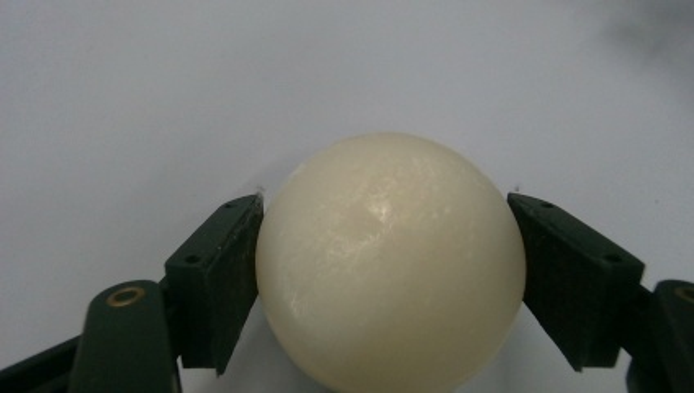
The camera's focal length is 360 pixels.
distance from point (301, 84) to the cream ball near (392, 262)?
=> Around 0.094 m, point to point.
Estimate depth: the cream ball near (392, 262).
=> Around 0.071 m.
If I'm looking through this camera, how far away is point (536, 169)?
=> Depth: 0.130 m.
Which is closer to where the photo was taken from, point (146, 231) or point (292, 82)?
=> It looks like point (146, 231) is nearer.
